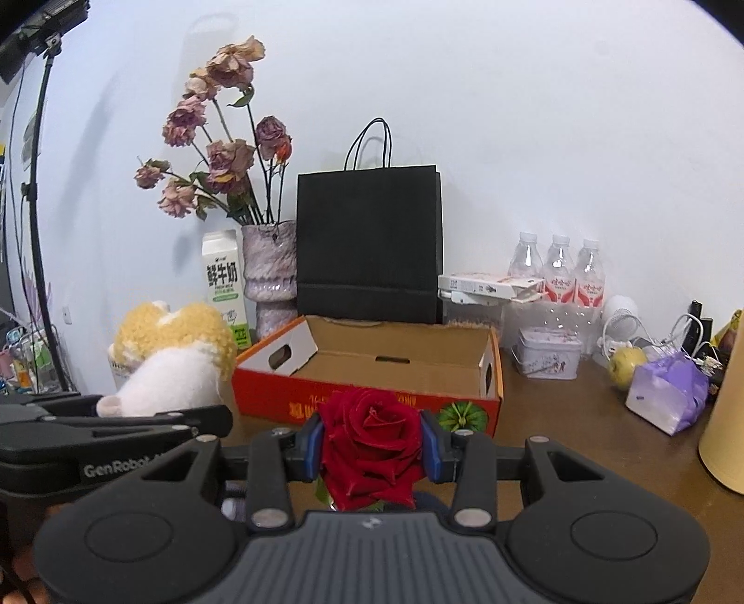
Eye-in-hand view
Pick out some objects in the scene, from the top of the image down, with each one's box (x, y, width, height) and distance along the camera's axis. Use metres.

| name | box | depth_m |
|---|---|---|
| dried pink rose | [206, 45, 47, 46] | 0.322 |
| dried pink rose | [184, 67, 36, 34] | 0.423 |
| dried pink rose | [162, 96, 44, 50] | 0.486 |
| dried pink rose | [255, 116, 32, 44] | 0.458 |
| dried pink rose | [206, 139, 49, 55] | 0.472 |
| black paper bag | [297, 165, 145, 159] | 0.551 |
| dried pink rose | [134, 165, 30, 24] | 0.540 |
| dried pink rose | [158, 178, 38, 40] | 0.499 |
| marbled ceramic vase | [241, 221, 56, 119] | 0.594 |
| white milk carton | [202, 230, 49, 119] | 0.591 |
| clear plastic bottle | [507, 232, 36, 46] | 0.568 |
| clear plastic bottle | [543, 235, 33, 67] | 0.546 |
| clear plastic bottle | [574, 239, 31, 69] | 0.522 |
| orange cardboard box | [232, 316, 271, 119] | 0.539 |

